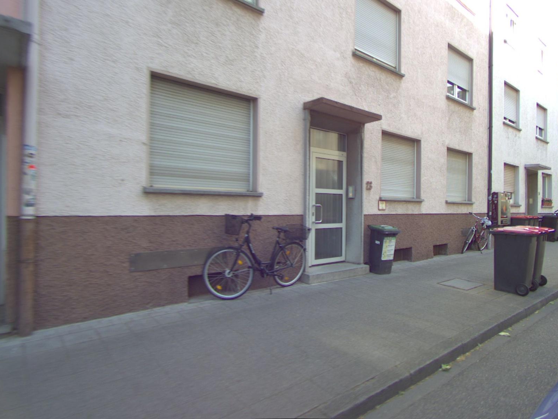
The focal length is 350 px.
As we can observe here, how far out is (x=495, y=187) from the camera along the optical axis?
10995mm

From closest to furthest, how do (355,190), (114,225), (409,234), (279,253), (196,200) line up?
(114,225) < (196,200) < (279,253) < (355,190) < (409,234)

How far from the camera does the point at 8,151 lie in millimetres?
3555

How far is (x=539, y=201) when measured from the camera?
13813 mm

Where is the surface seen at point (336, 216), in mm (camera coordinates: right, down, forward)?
(1224, 135, 7272)

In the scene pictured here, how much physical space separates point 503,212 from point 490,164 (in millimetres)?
1514

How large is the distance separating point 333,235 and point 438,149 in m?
3.84

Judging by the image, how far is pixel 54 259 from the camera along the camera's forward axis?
3.79 m

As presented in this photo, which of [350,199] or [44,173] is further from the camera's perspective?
[350,199]

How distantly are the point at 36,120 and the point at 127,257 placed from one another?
1.68 metres

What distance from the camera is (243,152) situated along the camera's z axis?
17.6ft

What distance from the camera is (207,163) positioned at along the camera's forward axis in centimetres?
500

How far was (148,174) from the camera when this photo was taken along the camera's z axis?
454 centimetres

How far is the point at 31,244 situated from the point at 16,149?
0.93 metres

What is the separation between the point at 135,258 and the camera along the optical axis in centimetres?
427

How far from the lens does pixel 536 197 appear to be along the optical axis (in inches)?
544

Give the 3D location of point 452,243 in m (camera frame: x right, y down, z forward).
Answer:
(4.72, 0.88, 9.25)

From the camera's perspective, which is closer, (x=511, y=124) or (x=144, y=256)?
(x=144, y=256)

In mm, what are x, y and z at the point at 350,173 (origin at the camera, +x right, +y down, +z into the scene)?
(1451, -699, 6930)

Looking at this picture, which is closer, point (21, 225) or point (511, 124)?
point (21, 225)

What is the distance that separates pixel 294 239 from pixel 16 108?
371 centimetres

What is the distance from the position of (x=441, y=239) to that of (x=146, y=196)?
24.6 ft

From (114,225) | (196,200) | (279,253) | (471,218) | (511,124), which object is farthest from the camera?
(511,124)
